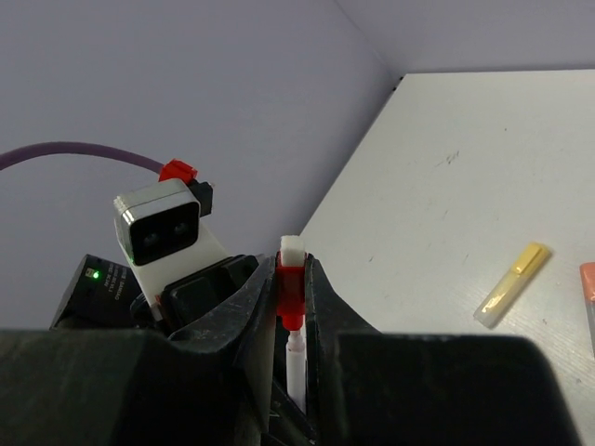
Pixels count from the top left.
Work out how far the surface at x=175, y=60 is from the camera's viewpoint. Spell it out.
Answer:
Sixty-four centimetres.
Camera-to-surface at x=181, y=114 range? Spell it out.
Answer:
Sixty-seven centimetres.
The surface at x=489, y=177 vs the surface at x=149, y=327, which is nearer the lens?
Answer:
The surface at x=149, y=327.
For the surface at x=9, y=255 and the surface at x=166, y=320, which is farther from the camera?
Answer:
The surface at x=9, y=255.
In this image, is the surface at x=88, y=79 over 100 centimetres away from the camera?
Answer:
No.
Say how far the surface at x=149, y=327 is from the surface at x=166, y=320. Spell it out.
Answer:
Five centimetres.
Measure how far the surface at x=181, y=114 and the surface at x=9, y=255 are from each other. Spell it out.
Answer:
Thirty-seven centimetres.
